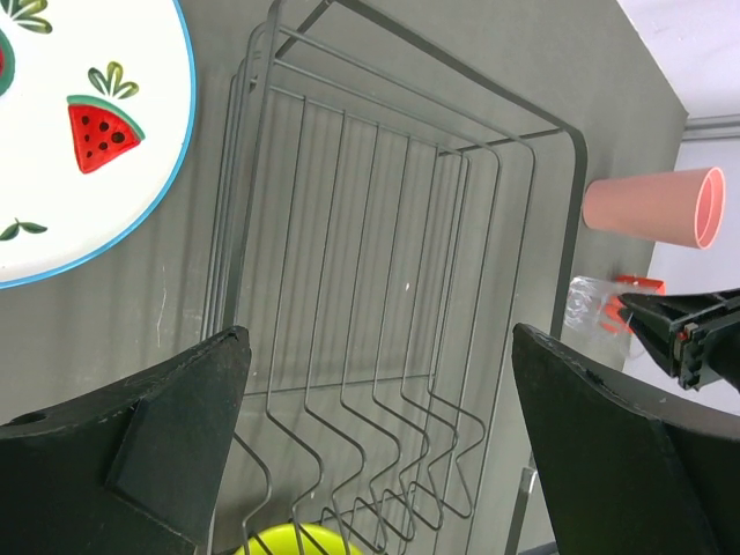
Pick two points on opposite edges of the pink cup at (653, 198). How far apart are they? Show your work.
True span ≈ 7.2 cm
Opposite edges: (653, 175), (653, 239)
Apparent span = 239 - 175 = 64 px
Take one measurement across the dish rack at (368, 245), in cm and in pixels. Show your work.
True span ≈ 25.4 cm
Opposite edges: (210, 266), (563, 308)
Apparent span = √((563 - 210)² + (308 - 266)²) = 355 px
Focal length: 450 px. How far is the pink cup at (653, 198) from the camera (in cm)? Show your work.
Depth = focal length · true span / apparent span = 450 · 7.2 / 64 = 50.6 cm
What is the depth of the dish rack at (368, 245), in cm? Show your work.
Depth = focal length · true span / apparent span = 450 · 25.4 / 355 = 32.2 cm
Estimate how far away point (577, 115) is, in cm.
51.8
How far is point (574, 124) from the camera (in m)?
0.52
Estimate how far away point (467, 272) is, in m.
0.44
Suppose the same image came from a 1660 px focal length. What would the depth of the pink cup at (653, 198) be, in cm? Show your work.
Depth = focal length · true span / apparent span = 1660 · 7.2 / 64 = 186.8 cm
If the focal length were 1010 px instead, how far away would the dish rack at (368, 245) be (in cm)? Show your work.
Depth = focal length · true span / apparent span = 1010 · 25.4 / 355 = 72.3 cm
